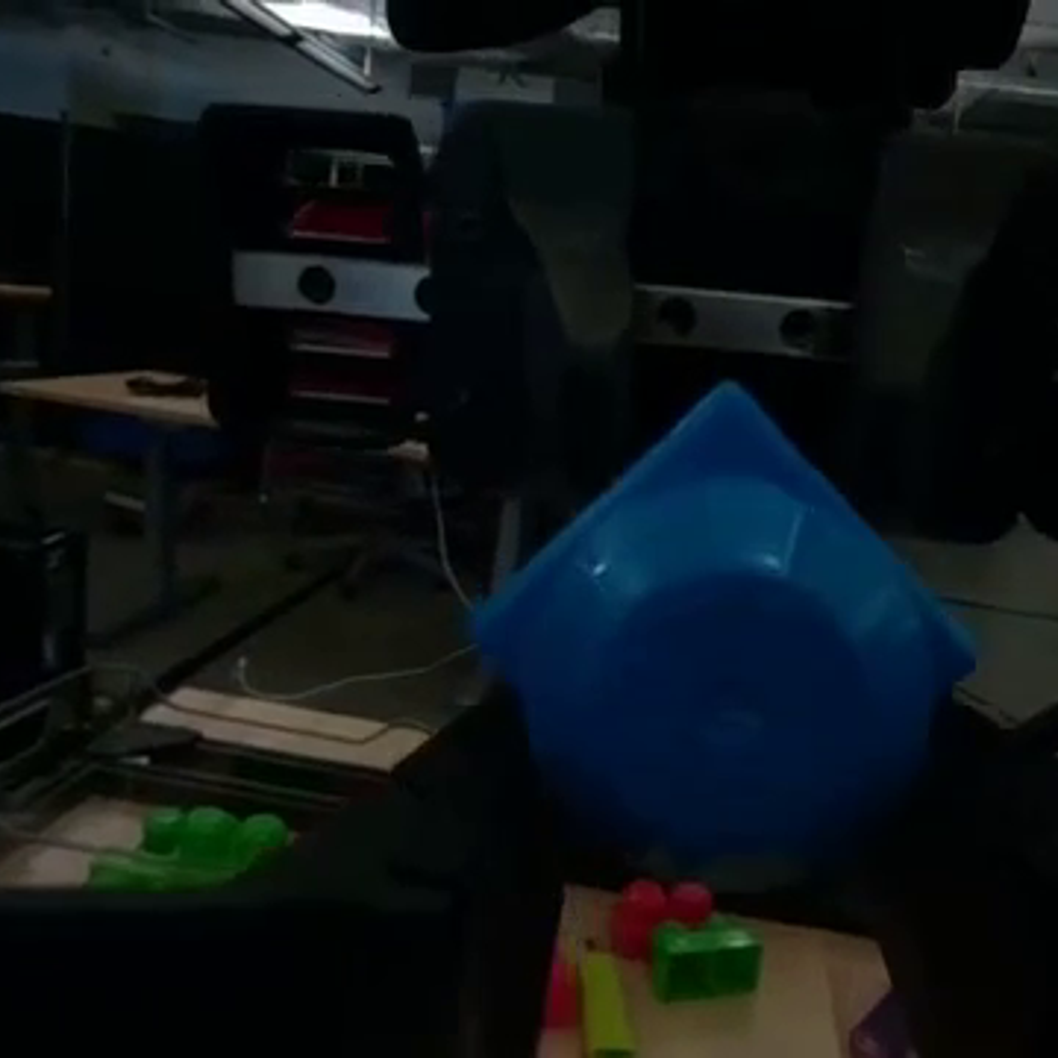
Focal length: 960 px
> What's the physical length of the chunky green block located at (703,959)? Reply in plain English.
Judging from the image, the chunky green block located at (703,959) is about 68 millimetres long.
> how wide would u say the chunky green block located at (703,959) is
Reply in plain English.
The width of the chunky green block located at (703,959) is 41 millimetres.
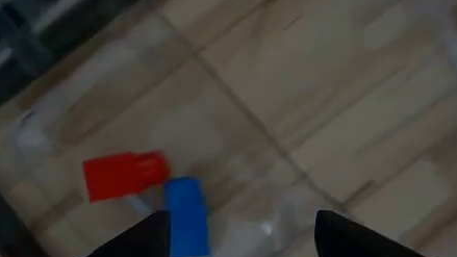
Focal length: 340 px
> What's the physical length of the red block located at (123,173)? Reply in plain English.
Judging from the image, the red block located at (123,173) is about 62 millimetres long.
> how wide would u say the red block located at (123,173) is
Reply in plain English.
The width of the red block located at (123,173) is 31 millimetres.
